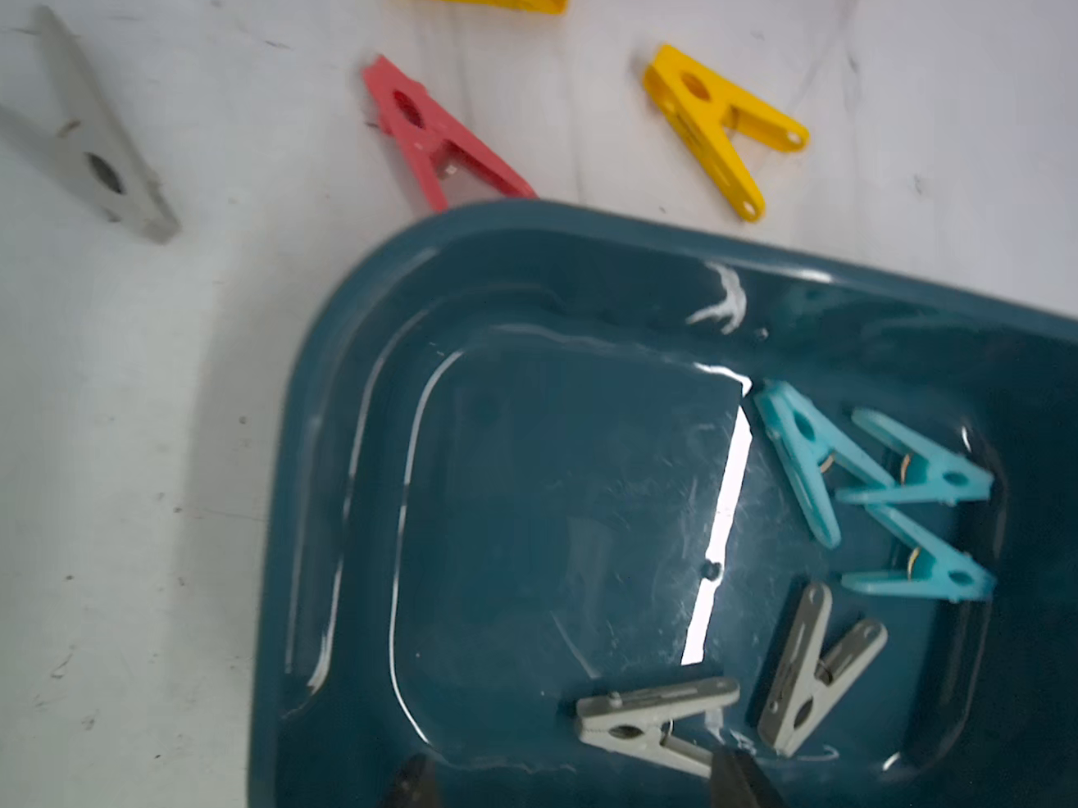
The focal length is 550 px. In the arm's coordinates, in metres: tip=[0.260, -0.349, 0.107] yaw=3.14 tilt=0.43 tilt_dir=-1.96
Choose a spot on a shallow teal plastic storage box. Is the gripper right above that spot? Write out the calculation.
Shallow teal plastic storage box: pixel (510, 560)
Spot straight below the gripper: (515, 608)
Error right in the picture: about -0.001 m
Error up in the picture: about 0.014 m
Picture right, in the arm's axes = (cos(yaw), sin(yaw)) = (cos(3.14), sin(3.14)) = (-1.000, 0.002)
Picture up, in the arm's axes = (-sin(yaw), cos(yaw)) = (-0.002, -1.000)
Move = error right * picture right + error up * picture up = -0.001 * (-1.000, 0.002) + 0.014 * (-0.002, -1.000) = (0.001, -0.014) m
New position = tip + move = (0.260, -0.349) + (0.001, -0.014) = (0.261, -0.363) m
Distance to move = sqrt(0.001^2 + (-0.014)^2) = 0.014 m
Lined up (within 0.02 m)? 0.014 < 0.02, so yes
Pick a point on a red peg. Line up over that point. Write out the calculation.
Red peg: pixel (434, 140)
Spot straight below the gripper: (515, 608)
Error right in the picture: about -0.022 m
Error up in the picture: about 0.128 m
Picture right, in the arm's axes = (cos(yaw), sin(yaw)) = (cos(3.14), sin(3.14)) = (-1.000, 0.002)
Picture up, in the arm's axes = (-sin(yaw), cos(yaw)) = (-0.002, -1.000)
Move = error right * picture right + error up * picture up = -0.022 * (-1.000, 0.002) + 0.128 * (-0.002, -1.000) = (0.022, -0.128) m
New position = tip + move = (0.260, -0.349) + (0.022, -0.128) = (0.282, -0.477) m
Distance to move = sqrt(0.022^2 + (-0.128)^2) = 0.130 m
Lined up to begin with (within 0.02 m)? 0.130 >= 0.02, so no
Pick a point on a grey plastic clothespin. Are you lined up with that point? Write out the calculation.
Grey plastic clothespin: pixel (89, 157)
Spot straight below the gripper: (515, 608)
Error right in the picture: about -0.113 m
Error up in the picture: about 0.123 m
Picture right, in the arm's axes = (cos(yaw), sin(yaw)) = (cos(3.14), sin(3.14)) = (-1.000, 0.002)
Picture up, in the arm's axes = (-sin(yaw), cos(yaw)) = (-0.002, -1.000)
Move = error right * picture right + error up * picture up = -0.113 * (-1.000, 0.002) + 0.123 * (-0.002, -1.000) = (0.113, -0.123) m
New position = tip + move = (0.260, -0.349) + (0.113, -0.123) = (0.373, -0.472) m
Distance to move = sqrt(0.113^2 + (-0.123)^2) = 0.167 m
Lined up (within 0.02 m)? 0.167 >= 0.02, so no
